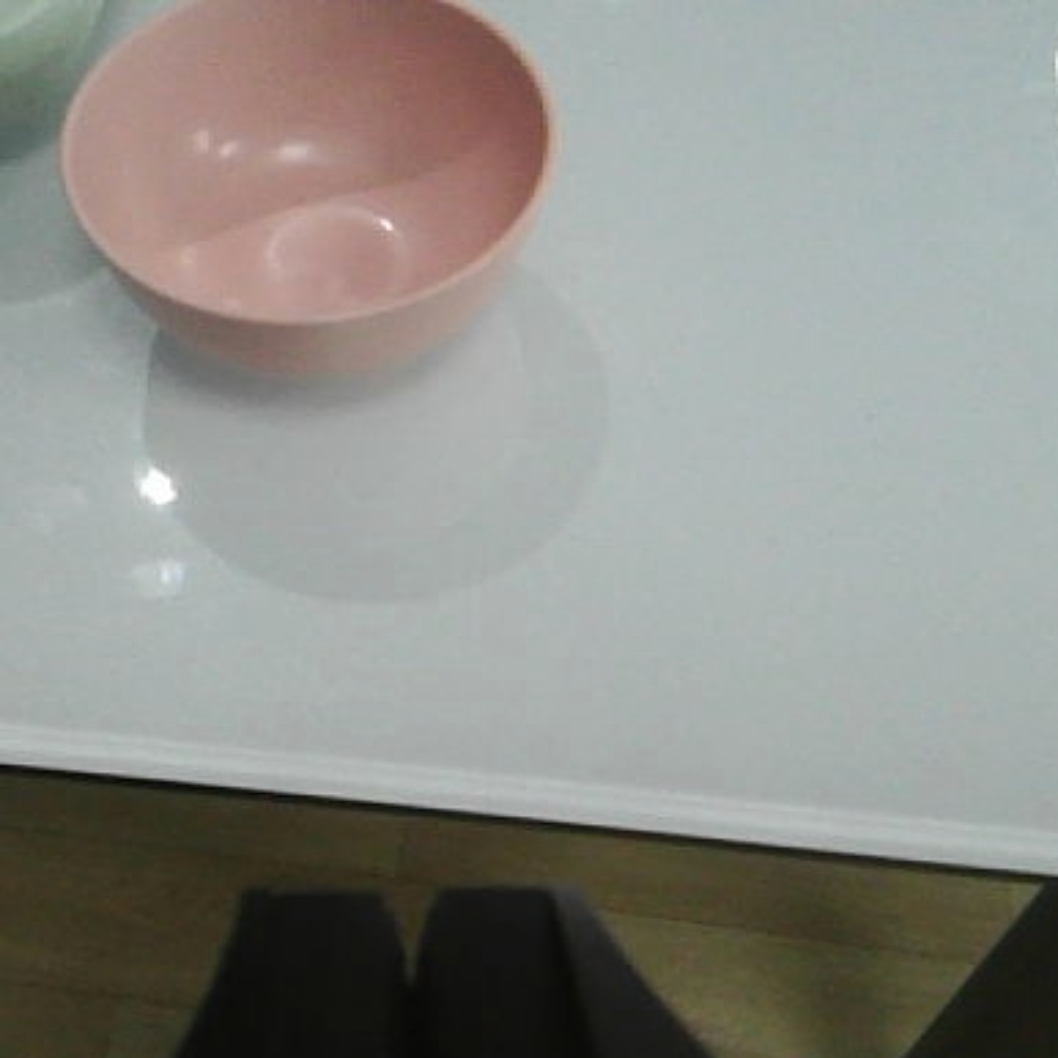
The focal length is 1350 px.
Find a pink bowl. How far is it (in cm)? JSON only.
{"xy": [305, 176], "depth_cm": 42.2}
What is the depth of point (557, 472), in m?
0.384
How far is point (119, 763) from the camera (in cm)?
34.3
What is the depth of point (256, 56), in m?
0.403
